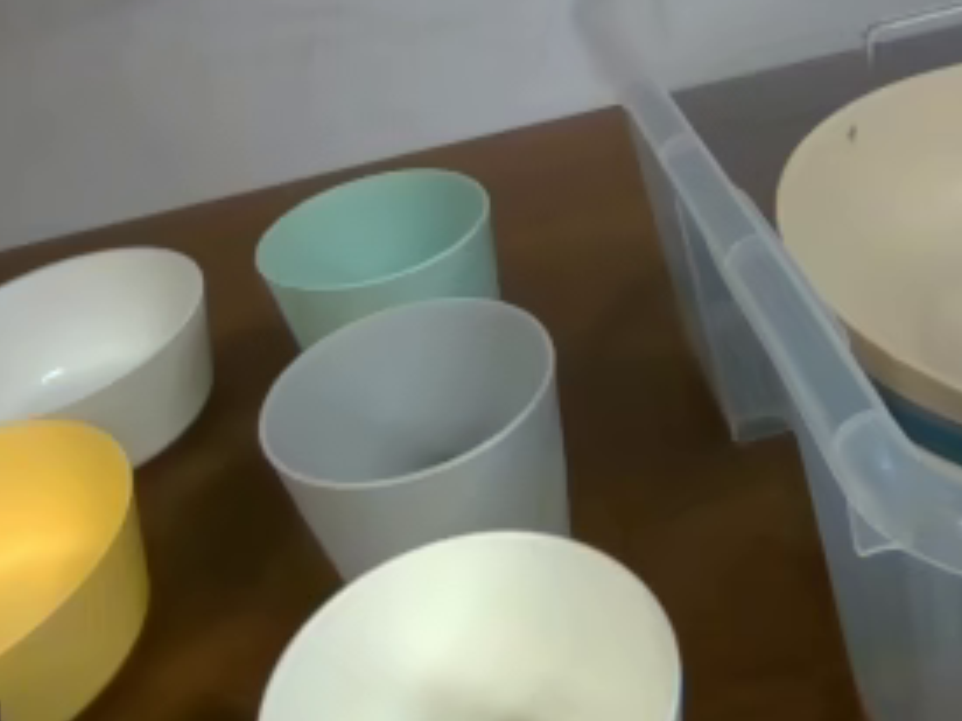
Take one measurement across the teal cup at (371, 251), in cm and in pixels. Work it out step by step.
Actual size ≈ 7.5 cm
Endpoints: (268, 280), (488, 220)
Apparent size = √((488 - 268)² + (280 - 220)²) = 228 px
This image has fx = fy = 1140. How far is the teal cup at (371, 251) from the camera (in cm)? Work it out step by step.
Depth = focal length × actual size / apparent size = 1140 × 7.5 / 228 = 37.5 cm
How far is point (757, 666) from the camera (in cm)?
29.4
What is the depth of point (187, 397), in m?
0.431
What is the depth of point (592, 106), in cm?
63.1
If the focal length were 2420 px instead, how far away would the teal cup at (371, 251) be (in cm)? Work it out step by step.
Depth = focal length × actual size / apparent size = 2420 × 7.5 / 228 = 79.6 cm
